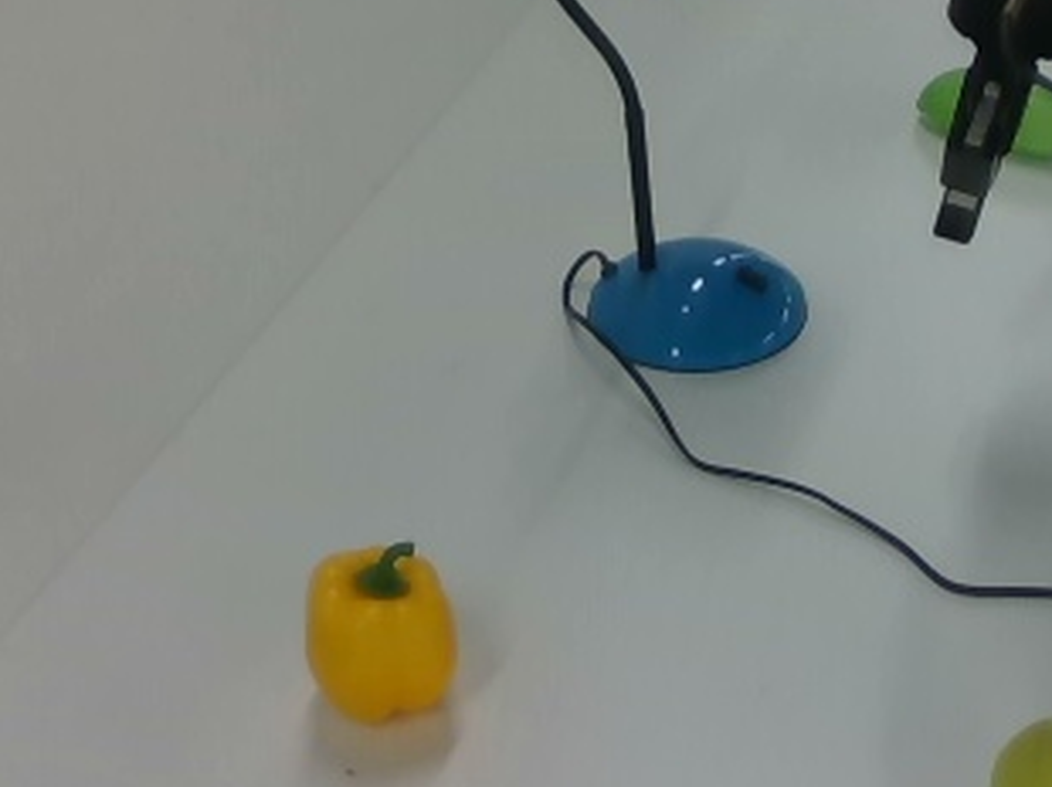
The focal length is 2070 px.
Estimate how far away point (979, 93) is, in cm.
107.6
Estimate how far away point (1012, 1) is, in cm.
104.8
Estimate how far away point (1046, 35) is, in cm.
105.7
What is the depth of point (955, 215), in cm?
115.0
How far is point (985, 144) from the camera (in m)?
1.07
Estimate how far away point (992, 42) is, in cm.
106.4
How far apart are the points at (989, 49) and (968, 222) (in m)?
0.12
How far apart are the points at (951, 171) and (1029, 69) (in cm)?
7.1
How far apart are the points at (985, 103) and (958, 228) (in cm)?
9.7
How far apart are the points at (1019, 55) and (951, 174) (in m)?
0.08
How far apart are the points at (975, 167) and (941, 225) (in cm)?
7.0
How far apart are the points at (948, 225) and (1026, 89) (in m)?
0.10
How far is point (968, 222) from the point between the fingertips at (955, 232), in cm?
1.6
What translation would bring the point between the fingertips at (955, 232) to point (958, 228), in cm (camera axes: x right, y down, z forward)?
-0.1, 0.0, -1.8
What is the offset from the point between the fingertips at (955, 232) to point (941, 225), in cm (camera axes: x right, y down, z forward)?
-1.0, -0.2, -1.5
